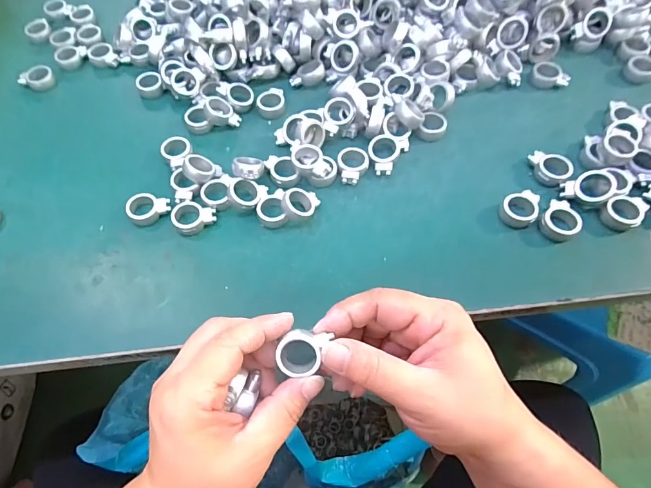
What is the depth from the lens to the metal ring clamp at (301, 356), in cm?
21.4
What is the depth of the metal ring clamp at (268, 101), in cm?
35.9
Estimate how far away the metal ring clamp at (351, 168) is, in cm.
32.3
